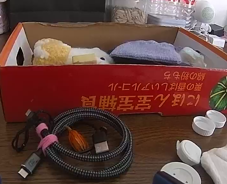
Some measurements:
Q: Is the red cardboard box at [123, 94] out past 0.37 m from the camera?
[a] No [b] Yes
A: [a]
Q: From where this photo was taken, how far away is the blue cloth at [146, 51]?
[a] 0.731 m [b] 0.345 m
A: [b]
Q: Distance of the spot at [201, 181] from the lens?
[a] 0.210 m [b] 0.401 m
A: [a]
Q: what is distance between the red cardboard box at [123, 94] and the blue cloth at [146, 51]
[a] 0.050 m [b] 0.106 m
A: [b]
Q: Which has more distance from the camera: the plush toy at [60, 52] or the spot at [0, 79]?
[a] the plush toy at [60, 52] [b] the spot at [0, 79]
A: [a]
